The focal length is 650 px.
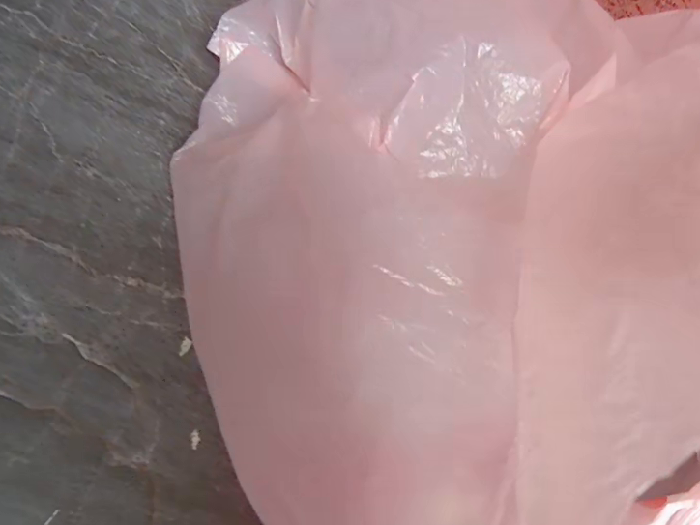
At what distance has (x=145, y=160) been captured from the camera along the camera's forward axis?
0.260m

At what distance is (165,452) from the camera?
0.219 m

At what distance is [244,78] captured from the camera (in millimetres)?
271

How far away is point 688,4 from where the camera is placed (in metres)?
0.450

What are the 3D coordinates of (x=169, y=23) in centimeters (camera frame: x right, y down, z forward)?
(-6.3, -8.4, 29.1)

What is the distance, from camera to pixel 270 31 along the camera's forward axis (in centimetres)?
27.4

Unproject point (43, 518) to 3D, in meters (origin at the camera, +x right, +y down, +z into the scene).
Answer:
(-0.077, 0.065, 0.199)

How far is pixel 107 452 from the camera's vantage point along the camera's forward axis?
0.213m

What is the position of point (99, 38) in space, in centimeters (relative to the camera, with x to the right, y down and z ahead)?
(-8.1, -7.2, 27.2)

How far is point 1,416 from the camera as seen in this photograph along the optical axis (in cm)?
20.6

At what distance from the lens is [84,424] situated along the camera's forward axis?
8.41 inches

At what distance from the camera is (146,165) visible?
0.849ft
